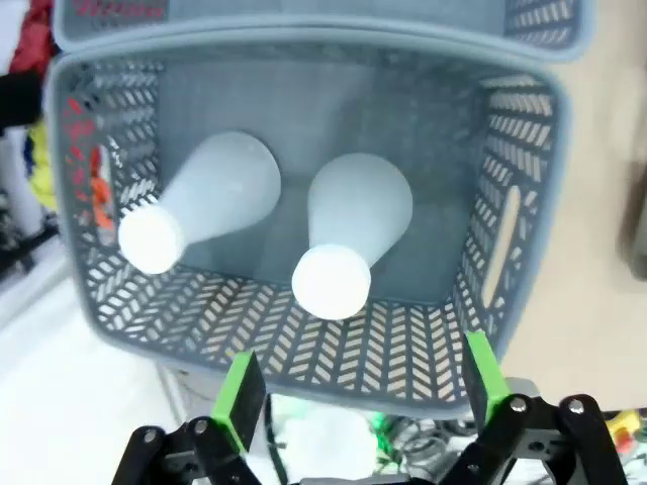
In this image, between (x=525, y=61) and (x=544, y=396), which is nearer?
(x=525, y=61)

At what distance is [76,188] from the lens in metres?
0.22

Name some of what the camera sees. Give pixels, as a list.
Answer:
- grey basket (511, 216)

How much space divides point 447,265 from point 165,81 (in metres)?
0.30

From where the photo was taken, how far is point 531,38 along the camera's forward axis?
173 millimetres

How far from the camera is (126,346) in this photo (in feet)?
0.84

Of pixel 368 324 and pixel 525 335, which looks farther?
pixel 525 335

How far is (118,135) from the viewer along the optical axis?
0.26 m

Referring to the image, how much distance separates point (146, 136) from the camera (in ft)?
0.95

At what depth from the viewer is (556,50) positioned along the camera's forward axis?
0.13 m

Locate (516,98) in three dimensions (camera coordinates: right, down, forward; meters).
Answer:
(0.117, -0.093, 0.193)

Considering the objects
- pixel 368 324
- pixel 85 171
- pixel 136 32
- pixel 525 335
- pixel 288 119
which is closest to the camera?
pixel 136 32

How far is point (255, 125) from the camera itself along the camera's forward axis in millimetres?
288

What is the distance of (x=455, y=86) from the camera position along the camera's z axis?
248 mm

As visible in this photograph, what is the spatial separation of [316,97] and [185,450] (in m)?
0.26

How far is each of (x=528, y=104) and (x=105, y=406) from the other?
5.046 feet

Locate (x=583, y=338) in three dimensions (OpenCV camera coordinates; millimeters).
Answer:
(280, 99, 323)

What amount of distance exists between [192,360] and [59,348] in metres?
1.22
